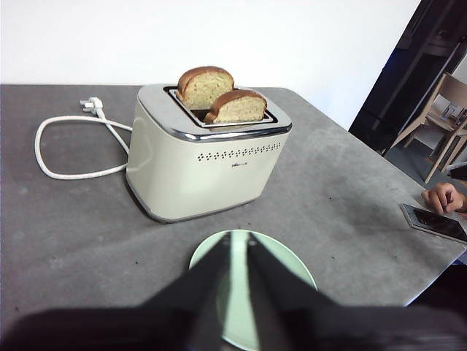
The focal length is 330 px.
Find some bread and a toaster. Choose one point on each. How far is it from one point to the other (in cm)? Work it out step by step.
Bread: pixel (236, 109), depth ~ 48.4 cm
Toaster: pixel (204, 157), depth ~ 46.7 cm
Difference across the image ~ 8.5 cm
Depth difference = 48.4 - 46.7 = 1.7 cm
Distance = sqrt(difference across the image**2 + depth difference**2) = sqrt(8.5**2 + 1.7**2) = 8.7 cm
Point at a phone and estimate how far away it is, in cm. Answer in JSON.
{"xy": [433, 223], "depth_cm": 80.8}
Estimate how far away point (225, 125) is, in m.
0.481
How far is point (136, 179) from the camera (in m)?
0.534
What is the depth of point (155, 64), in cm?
90.1
